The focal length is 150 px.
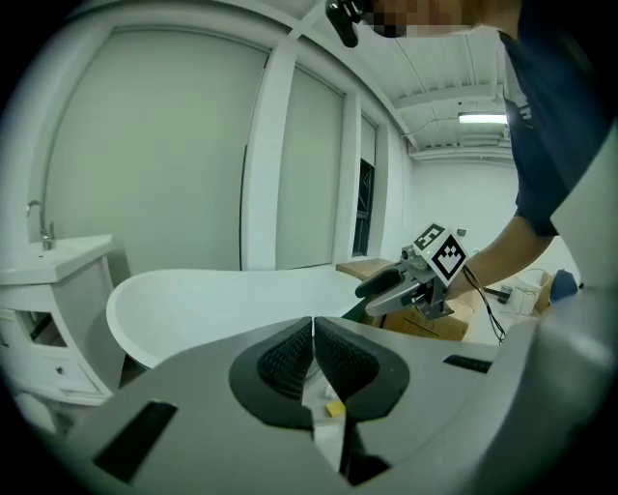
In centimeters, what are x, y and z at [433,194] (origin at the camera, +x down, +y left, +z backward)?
(-101.5, -239.5, -223.9)

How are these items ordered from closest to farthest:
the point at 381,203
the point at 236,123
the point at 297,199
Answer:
the point at 236,123
the point at 297,199
the point at 381,203

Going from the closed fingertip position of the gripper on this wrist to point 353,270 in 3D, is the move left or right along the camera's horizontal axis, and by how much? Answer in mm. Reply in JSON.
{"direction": "right", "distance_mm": 329}

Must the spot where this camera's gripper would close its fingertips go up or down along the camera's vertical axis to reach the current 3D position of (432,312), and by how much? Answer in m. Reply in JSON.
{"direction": "down", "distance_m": 0.065}

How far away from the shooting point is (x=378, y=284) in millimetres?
288

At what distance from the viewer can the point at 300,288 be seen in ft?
2.551

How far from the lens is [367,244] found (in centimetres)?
210.6

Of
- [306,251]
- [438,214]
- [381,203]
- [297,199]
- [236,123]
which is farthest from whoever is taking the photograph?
[438,214]

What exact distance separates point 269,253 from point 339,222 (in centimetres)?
80.9

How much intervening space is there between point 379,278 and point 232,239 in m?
0.959

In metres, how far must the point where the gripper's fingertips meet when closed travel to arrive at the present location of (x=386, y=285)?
0.238

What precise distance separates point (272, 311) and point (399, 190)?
248.0cm

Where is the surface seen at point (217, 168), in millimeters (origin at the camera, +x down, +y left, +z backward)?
(-504, 590, -780)

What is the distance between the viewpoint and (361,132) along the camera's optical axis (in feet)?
5.152

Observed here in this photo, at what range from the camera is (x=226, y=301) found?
58.7 centimetres

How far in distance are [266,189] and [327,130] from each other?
3.202 feet

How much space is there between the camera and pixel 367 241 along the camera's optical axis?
2099mm

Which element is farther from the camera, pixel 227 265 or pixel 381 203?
pixel 381 203

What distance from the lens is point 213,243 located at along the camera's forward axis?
0.865 m

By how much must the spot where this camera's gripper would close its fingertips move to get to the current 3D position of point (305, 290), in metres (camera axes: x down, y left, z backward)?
(0.177, 0.029, -0.641)

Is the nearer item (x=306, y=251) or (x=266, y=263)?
(x=266, y=263)

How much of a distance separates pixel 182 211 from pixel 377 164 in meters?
2.313

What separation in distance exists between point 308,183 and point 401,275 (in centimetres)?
115.8

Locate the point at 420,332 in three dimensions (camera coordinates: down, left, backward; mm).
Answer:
(541, -704, -714)

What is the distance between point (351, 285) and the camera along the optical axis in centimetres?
85.5

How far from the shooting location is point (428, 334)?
2.179 ft

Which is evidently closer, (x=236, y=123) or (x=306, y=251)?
(x=236, y=123)
